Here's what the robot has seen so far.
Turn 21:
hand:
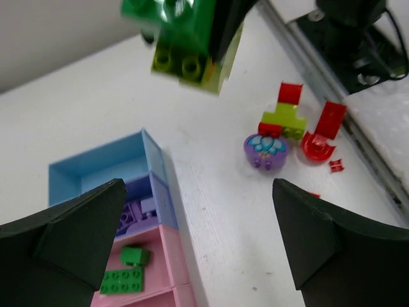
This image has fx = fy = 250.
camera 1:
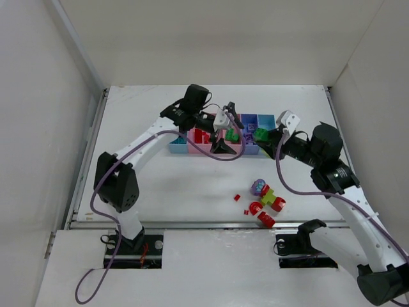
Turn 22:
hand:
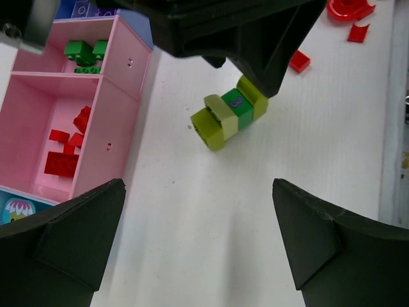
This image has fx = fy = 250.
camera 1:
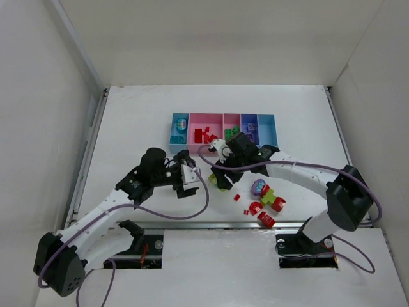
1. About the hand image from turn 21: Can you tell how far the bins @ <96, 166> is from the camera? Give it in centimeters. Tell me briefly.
Around 43.2 cm.
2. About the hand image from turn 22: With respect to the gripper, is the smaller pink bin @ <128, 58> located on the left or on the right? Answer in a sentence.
I'm going with left.
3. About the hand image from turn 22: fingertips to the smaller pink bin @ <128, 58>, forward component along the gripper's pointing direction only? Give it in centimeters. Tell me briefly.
Approx. 21.2 cm.
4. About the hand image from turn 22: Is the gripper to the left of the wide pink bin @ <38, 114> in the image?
no
